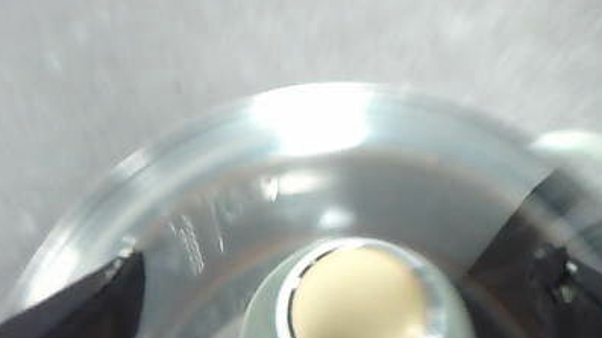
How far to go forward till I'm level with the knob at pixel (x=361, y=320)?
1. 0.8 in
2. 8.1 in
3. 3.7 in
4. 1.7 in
4
